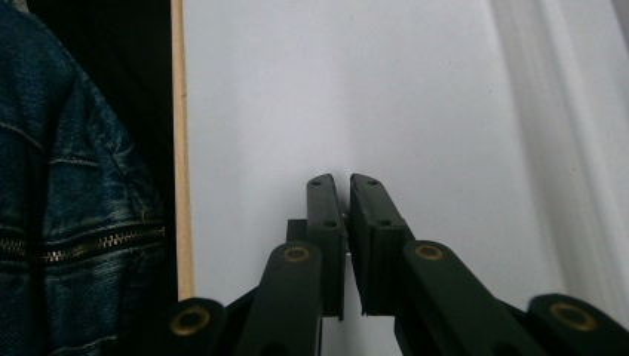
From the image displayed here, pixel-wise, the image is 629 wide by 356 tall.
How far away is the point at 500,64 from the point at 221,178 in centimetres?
11.0

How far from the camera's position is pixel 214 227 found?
11.4cm

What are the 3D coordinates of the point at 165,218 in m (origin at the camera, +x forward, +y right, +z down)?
(0.201, -0.093, 0.026)

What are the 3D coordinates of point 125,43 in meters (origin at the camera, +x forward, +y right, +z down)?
(0.227, -0.134, -0.095)

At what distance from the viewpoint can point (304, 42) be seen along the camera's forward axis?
4.86 inches

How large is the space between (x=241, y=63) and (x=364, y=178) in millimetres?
69

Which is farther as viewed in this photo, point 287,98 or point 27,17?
point 27,17

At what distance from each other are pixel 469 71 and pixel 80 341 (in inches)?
8.78

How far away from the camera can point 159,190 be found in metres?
0.21

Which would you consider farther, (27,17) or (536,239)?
(27,17)

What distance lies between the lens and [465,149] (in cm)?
11.3

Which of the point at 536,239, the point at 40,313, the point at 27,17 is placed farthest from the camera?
the point at 27,17

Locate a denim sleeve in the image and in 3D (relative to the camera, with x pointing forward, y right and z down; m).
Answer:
(74, 184), at (0.180, -0.134, 0.004)

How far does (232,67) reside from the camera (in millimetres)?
123

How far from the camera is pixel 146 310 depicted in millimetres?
188

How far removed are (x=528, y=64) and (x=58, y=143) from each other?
0.766ft

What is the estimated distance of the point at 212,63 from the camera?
124 mm

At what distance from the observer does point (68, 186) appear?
0.587 ft
